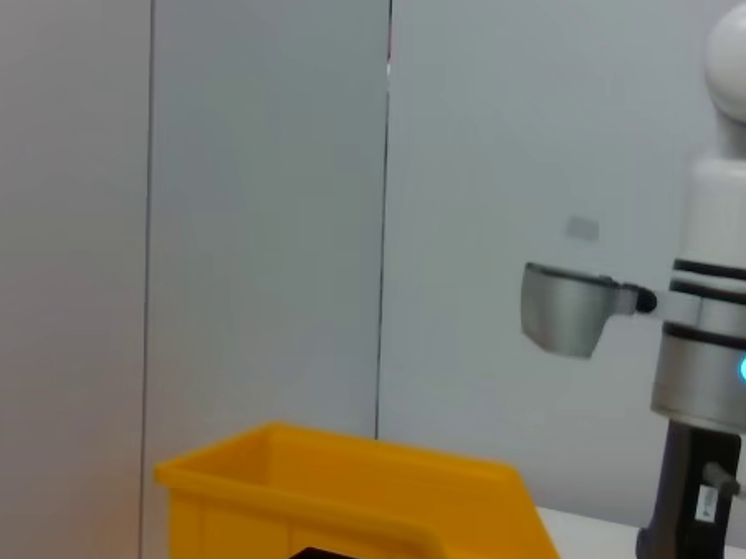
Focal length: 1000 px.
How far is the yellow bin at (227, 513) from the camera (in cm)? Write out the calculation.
Actual span: about 22.9 cm
Edges: (171, 521), (540, 521)
Apparent span = 540 - 171 = 369 px
Depth = focal length * actual span / apparent span = 1000 * 22.9 / 369 = 62.1 cm
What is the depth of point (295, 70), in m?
0.867
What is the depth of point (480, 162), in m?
1.018
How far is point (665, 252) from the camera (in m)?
0.940
